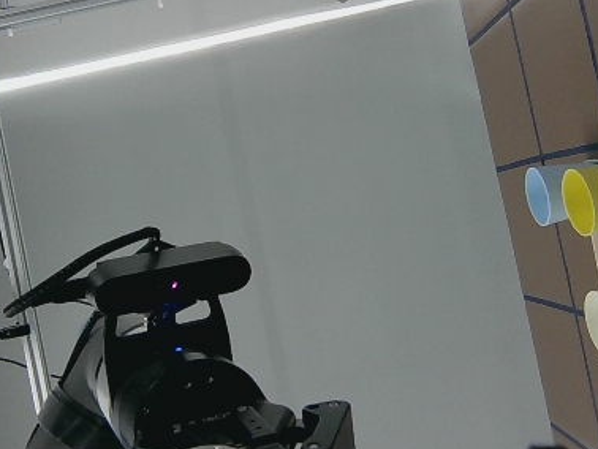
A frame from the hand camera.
Which is farther away in this picture, point (484,41) or point (269,154)? Answer in a sentence.
Answer: Of point (484,41) and point (269,154), the camera is farther from point (269,154).
How far off is point (355,111) from whoever took this picture? Answer in a sentence.
Answer: The distance between the lens and point (355,111) is 2.63 m.
What's the depth to point (402,402)? Answer in a sentence.
Answer: The depth of point (402,402) is 2.65 m.
Along the viewing direction, how far away is point (415,413)? Answer in a sentence.
Answer: Point (415,413) appears at a camera distance of 2.65 m.
Can you tell how far point (367,403) is from the camera? Answer in a sentence.
Answer: From the viewpoint of this photo, point (367,403) is 2.64 m away.
